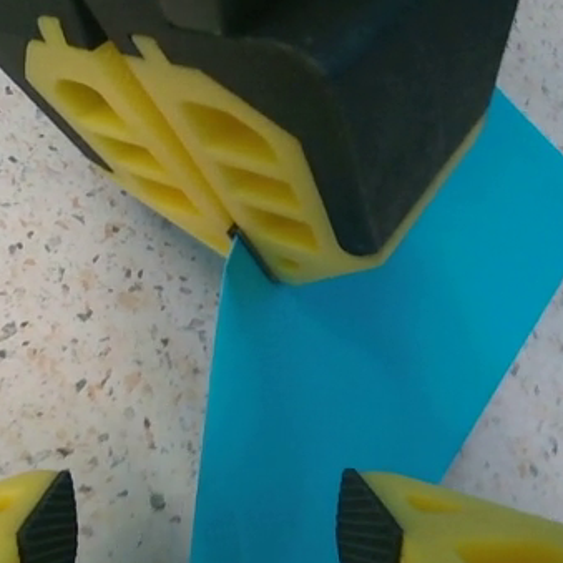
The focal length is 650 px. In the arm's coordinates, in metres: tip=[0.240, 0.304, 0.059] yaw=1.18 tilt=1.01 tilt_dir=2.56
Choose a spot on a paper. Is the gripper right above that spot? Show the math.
Paper: pixel (371, 371)
Spot straight below the gripper: (138, 546)
Error right in the image ≈ 0.048 m
Error up in the image ≈ 0.036 m
Image right, in the arm's axes = (cos(yaw), sin(yaw)) = (cos(1.18), sin(1.18)) = (0.381, 0.925)
Image up, in the arm's axes = (-sin(yaw), cos(yaw)) = (-0.925, 0.381)
Move = error right × image right + error up × image up = 0.048 × (0.381, 0.925) + 0.036 × (-0.925, 0.381) = (-0.015, 0.058) m
New position = tip + move = (0.240, 0.304) + (-0.015, 0.058) = (0.225, 0.362) m
Distance to move = √((-0.015)² + 0.058²) = 0.060 m
Lined up (within 0.02 m)? 0.060 ≥ 0.02, so no
